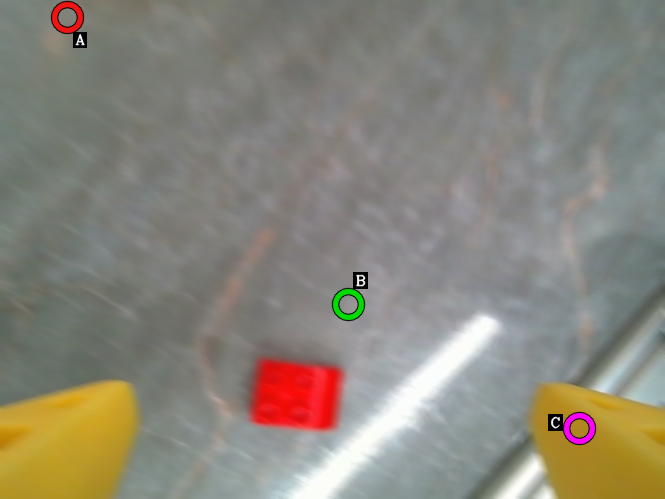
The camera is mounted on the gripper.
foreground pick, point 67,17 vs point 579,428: point 579,428
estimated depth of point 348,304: 0.24 metres
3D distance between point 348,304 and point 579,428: 0.17 metres
